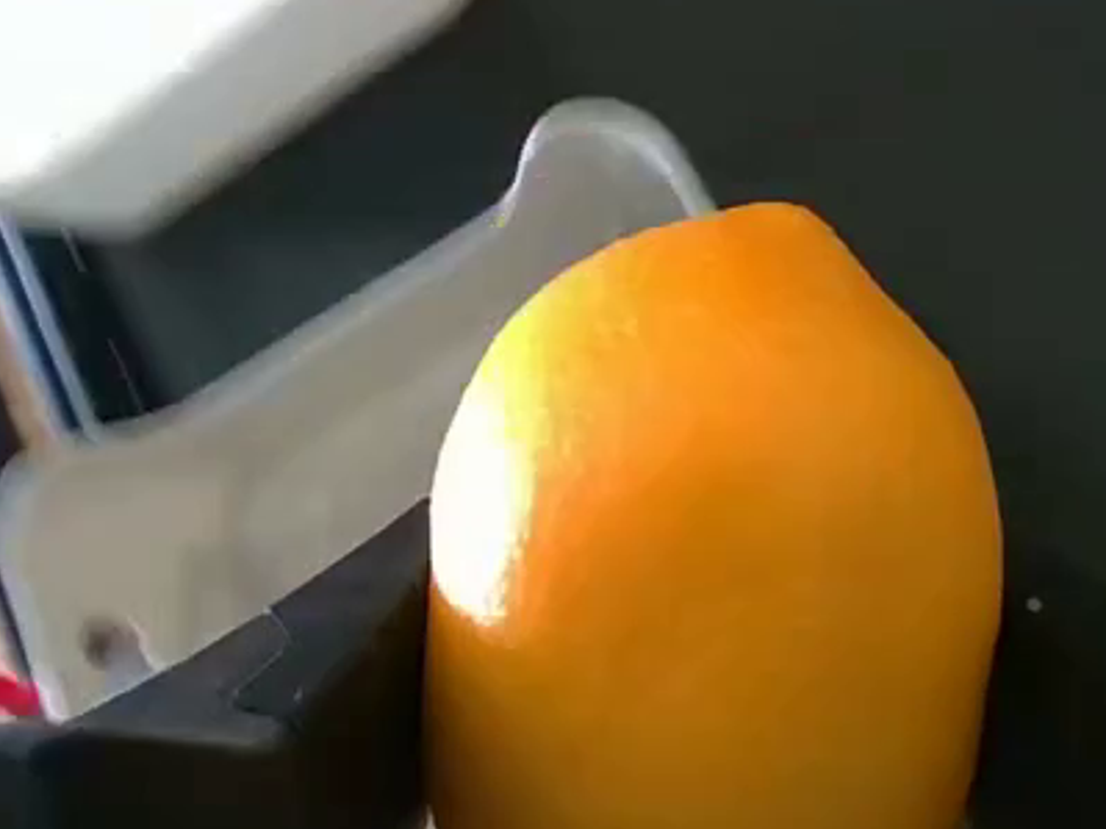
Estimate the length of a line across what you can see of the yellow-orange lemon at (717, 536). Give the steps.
Physical span ≈ 5.0 cm
Edge pixels: (431, 536), (1002, 536)
Span in pixels = 1002 − 431 = 571 px
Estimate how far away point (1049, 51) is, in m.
0.230
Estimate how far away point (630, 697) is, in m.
0.068
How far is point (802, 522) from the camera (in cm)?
6.9
